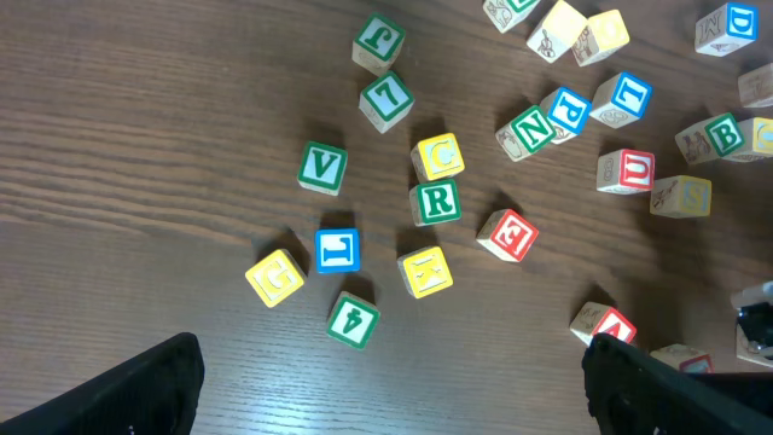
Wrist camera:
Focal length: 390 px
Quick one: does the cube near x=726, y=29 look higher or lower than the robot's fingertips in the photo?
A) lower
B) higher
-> B)
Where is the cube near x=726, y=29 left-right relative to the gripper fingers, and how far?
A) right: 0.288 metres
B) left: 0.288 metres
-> A)
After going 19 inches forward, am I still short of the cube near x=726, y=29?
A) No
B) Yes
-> A)
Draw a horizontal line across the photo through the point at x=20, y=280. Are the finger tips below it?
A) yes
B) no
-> A)
